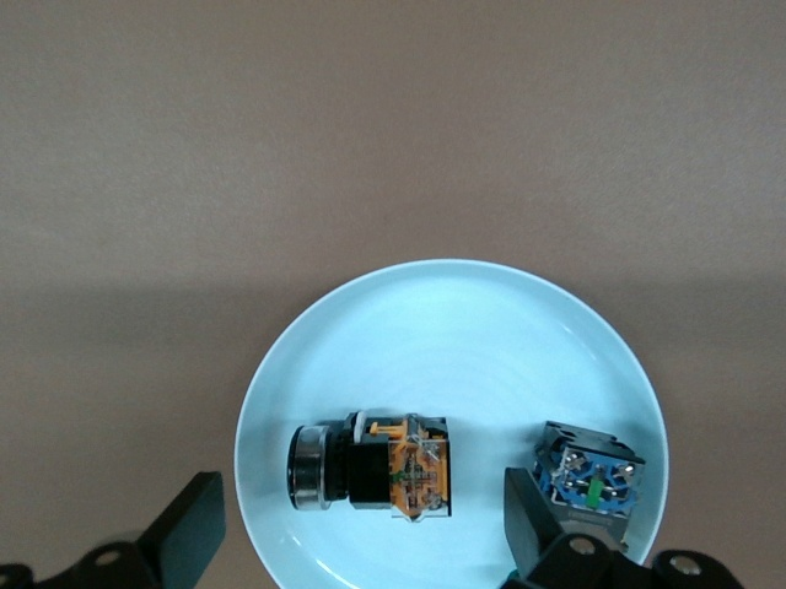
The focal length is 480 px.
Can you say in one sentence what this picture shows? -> A round, pale plate on a plain brownish surface holds two small mechanical or electrical parts, with dark gripper fingers at the bottom of the view.
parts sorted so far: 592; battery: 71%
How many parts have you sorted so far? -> 592 parts
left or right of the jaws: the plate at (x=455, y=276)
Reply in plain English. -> In this image, the plate at (x=455, y=276) sits on the gripper's right.
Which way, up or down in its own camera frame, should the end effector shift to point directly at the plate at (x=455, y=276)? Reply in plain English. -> In the wrist camera image, pointing straight at the plate at (x=455, y=276) requires the gripper to move up.
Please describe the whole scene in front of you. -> A round, pale bluish-white plate sits on a plain brownish surface. On it are a black and orange part with a silver ring and a clear housing, and another part in black, blue and green. My two dark gripper fingers reach in from the bottom, and the right one overlaps the plate.
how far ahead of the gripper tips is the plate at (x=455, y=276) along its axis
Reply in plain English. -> The approach depth from the fingertips to the plate at (x=455, y=276) is about 0.040 m.
